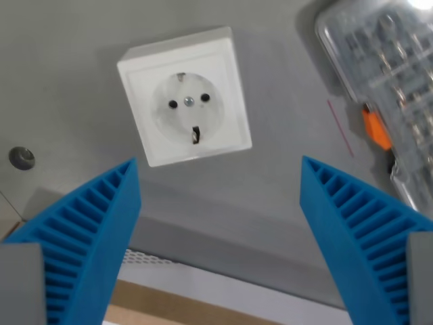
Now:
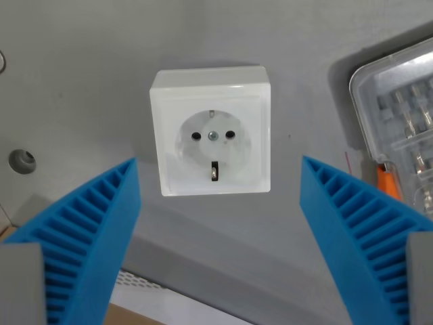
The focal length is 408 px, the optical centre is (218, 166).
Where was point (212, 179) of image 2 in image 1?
[193, 142]
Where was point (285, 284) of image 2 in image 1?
[293, 242]
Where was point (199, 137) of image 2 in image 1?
[176, 105]
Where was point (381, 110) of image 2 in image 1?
[351, 49]
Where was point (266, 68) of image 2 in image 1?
[232, 28]
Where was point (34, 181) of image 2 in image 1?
[35, 177]
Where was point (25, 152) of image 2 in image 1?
[24, 149]
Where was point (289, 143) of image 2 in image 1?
[269, 100]
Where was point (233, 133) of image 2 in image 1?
[207, 96]
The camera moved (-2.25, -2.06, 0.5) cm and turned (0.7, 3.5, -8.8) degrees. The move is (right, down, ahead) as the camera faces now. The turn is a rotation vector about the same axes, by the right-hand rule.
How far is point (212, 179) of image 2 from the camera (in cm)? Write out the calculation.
In image 1: (193, 142)
Lens distortion: small
With the camera's turn undone = (193, 142) rotated by (-0.7, -3.5, 8.8) degrees = (172, 141)
Shift in x = 172 − 212 = -40 px
Pixels from centre = 172 − 218 = -46 px
Depth = (focal length × move right − pixels from centre × move ahead) ÷ shift = (408 × (-2.25) − (-46) × 0.5) ÷ (-40) = (-918 − (-23)) ÷ (-40) = -895 ÷ (-40) = 22.4 cm
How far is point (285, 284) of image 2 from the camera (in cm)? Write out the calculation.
In image 1: (293, 242)
Lens distortion: small
With the camera's turn undone = (293, 242) rotated by (-0.7, -3.5, 8.8) degrees = (255, 255)
Shift in x = 255 − 285 = -30 px
Pixels from centre = 255 − 218 = 37 px
Depth = (focal length × move right − pixels from centre × move ahead) ÷ shift = (408 × (-2.25) − 37 × 0.5) ÷ (-30) = (-918 − 18.5) ÷ (-30) = -936.5 ÷ (-30) = 31.2 cm
